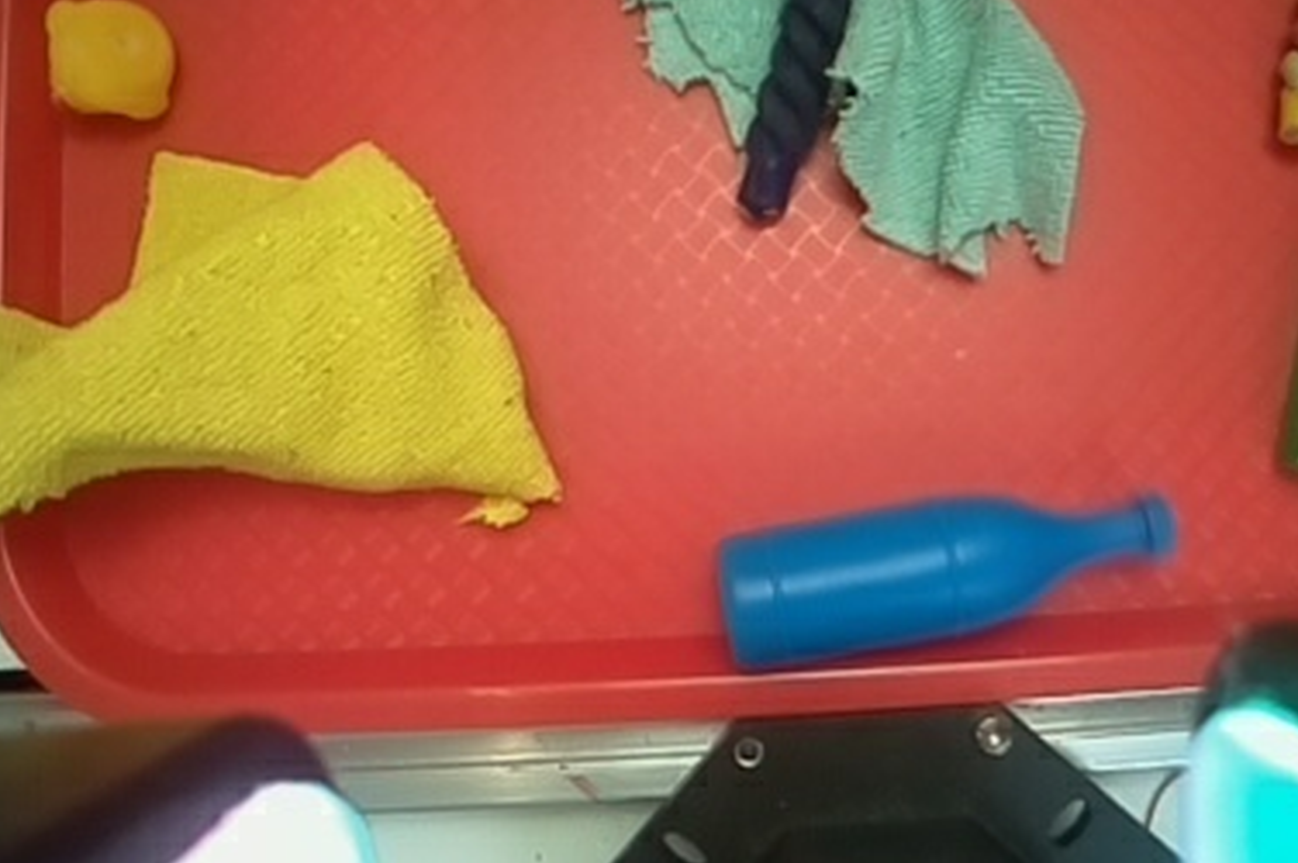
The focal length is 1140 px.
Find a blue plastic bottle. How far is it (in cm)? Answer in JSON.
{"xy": [919, 571], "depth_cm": 28.5}
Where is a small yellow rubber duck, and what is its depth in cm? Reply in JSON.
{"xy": [105, 60], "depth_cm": 30.3}
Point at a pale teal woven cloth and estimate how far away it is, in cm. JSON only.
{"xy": [954, 77], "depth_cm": 31.8}
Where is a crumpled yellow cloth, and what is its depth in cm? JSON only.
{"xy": [264, 357], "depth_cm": 28.7}
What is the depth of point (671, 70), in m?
0.32
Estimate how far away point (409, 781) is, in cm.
31.1
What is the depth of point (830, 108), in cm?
32.0
